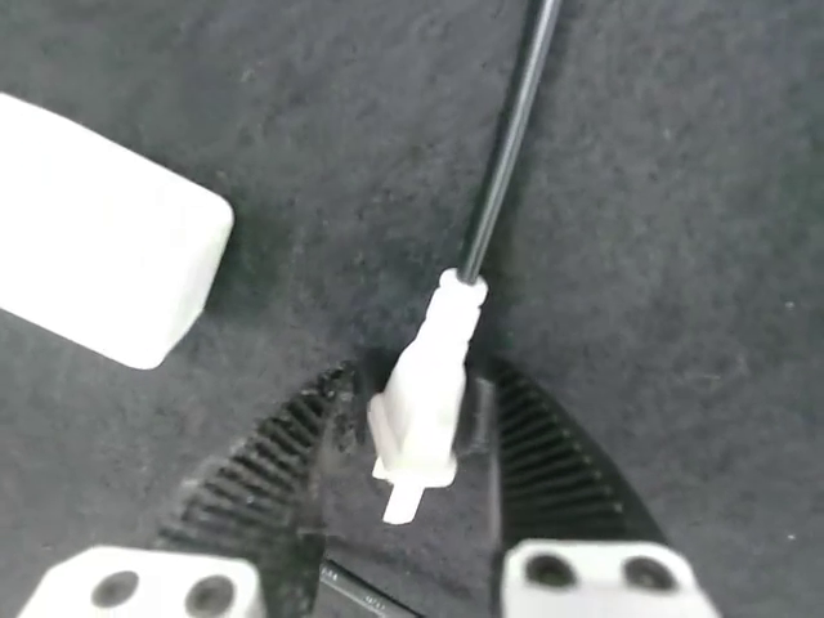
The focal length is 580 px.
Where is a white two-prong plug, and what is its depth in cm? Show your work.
Position in the image: (422, 420)
Endpoints: (383, 389), (461, 402)
Size in the image = √((461 - 383)² + (402 - 389)²) = 79 px
Actual size ≈ 1.6 cm
Depth = focal length × actual size / size in the image = 580 × 1.6 / 79 = 11.7 cm
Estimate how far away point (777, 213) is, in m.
0.098
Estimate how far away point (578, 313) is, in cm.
11.2
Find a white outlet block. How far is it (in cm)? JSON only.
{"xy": [104, 243], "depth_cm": 10.0}
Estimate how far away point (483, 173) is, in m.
0.099
